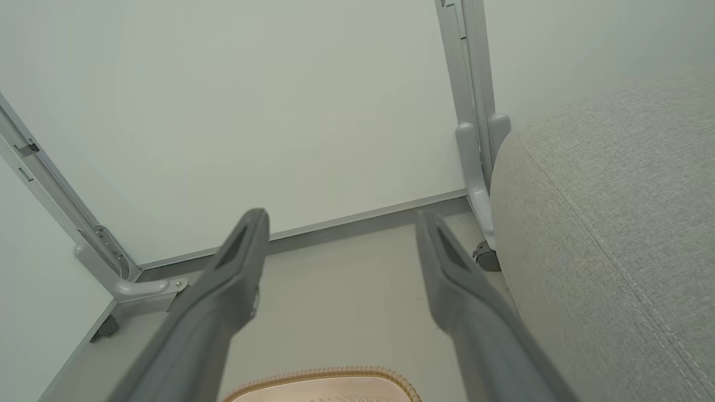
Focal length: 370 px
Out of pixel (379,212) and pixel (603,360), which is closer in? -> pixel (603,360)
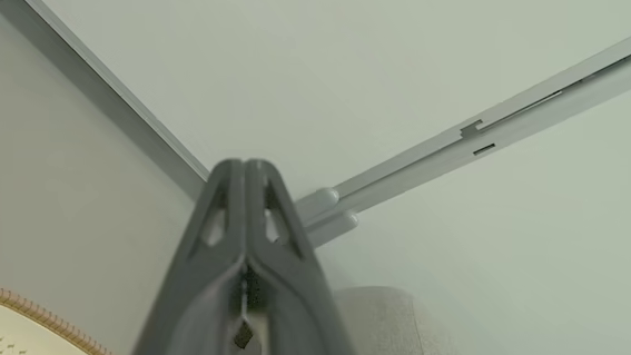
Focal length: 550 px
Out of pixel (136,214) and pixel (327,195), which is closer in? -> pixel (136,214)
